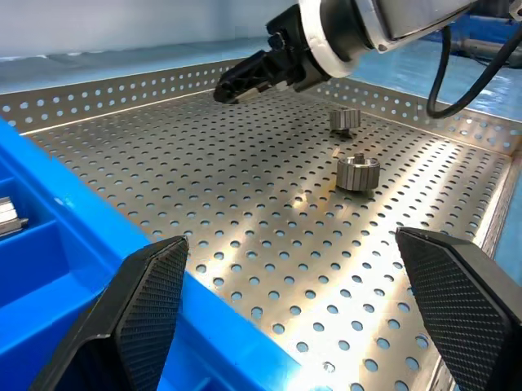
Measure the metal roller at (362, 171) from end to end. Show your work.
Actual size: about 3.8 cm
Edge pixels: (337, 171), (379, 171)
Size in the image = 379 - 337 = 42 px
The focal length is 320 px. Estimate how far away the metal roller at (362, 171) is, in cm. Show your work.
Distance = focal length * actual size / size in the image = 320 * 3.8 / 42 = 29.0 cm
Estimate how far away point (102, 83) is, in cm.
39.1
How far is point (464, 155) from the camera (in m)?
0.397
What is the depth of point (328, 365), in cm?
17.3
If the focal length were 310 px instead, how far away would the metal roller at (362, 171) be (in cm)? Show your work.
Distance = focal length * actual size / size in the image = 310 * 3.8 / 42 = 28.0 cm
